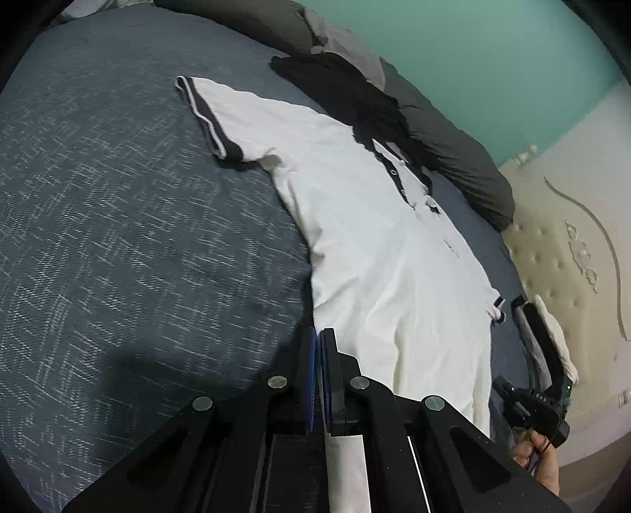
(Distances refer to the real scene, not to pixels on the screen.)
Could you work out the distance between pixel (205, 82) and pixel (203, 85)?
about 0.8 centimeters
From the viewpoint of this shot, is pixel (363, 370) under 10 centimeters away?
no
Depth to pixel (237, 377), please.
about 11.3 centimeters
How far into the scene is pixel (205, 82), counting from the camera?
about 19.1 centimeters
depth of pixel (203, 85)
about 18.7 centimeters
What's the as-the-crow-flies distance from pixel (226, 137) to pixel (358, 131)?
about 28.9 centimeters
